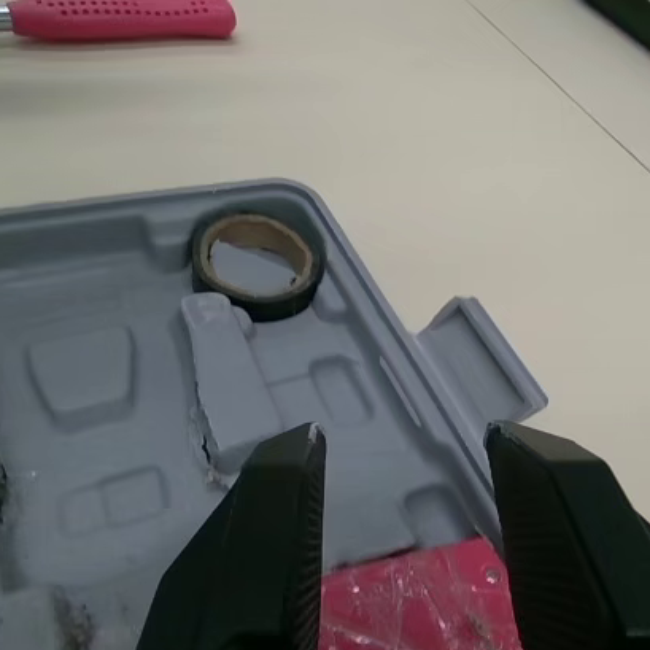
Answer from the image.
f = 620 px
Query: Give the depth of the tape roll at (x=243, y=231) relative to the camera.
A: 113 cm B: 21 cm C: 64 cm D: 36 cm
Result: B
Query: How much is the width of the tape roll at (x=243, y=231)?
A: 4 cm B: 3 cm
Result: A
